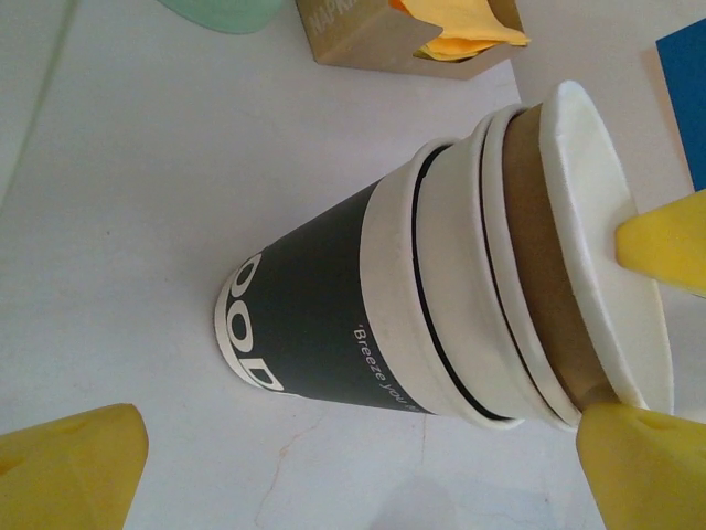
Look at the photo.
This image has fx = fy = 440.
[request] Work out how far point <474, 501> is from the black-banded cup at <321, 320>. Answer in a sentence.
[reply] It comes to 23.8 centimeters.
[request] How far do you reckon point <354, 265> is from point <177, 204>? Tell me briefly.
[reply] About 10.6 centimeters apart.
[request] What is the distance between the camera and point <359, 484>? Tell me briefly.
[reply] Somewhere near 22.1 centimeters.
